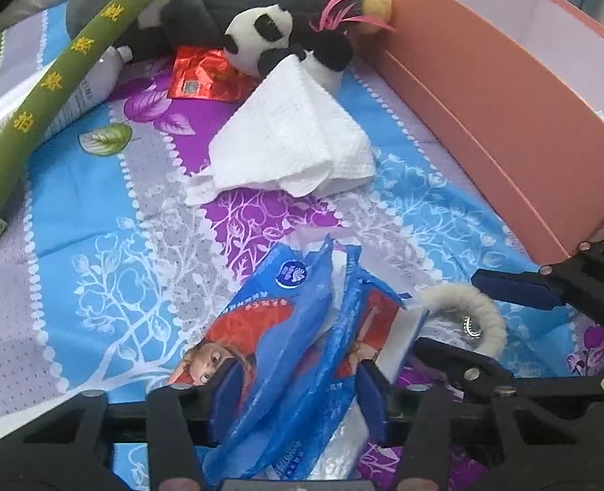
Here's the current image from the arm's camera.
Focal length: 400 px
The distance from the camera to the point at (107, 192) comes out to 0.261 m.
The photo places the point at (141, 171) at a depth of 0.273 m.
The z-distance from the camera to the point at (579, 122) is 0.198 m.
